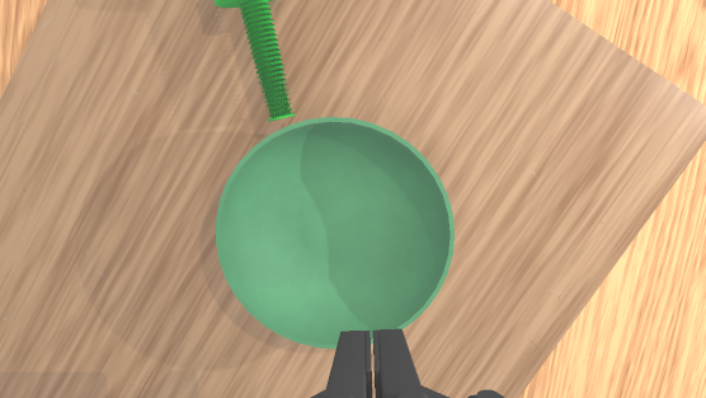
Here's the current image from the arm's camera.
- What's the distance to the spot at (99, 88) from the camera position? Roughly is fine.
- 15in
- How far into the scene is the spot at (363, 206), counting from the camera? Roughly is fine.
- 15in
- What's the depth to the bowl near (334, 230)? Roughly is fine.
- 15in
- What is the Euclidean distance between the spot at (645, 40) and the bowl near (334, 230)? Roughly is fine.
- 10in
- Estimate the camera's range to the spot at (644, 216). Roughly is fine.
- 15in
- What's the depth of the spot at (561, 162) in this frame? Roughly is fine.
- 15in
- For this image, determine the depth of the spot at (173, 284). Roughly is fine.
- 16in
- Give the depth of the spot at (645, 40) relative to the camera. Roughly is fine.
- 14in
